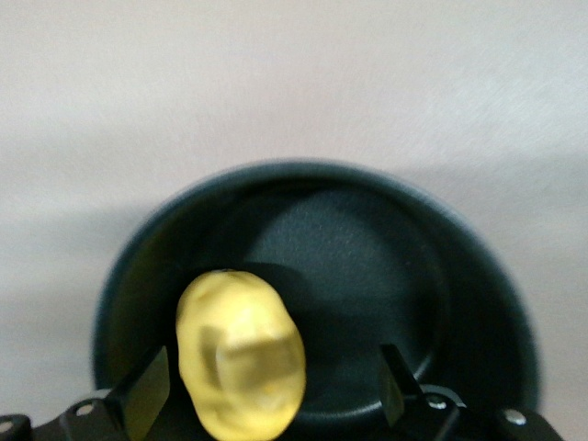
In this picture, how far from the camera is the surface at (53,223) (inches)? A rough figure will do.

9

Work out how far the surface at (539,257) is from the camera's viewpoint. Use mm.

203

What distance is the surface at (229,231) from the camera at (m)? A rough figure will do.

0.21

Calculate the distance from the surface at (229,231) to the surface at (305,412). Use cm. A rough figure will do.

13

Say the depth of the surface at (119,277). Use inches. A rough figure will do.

6

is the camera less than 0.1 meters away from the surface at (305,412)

no

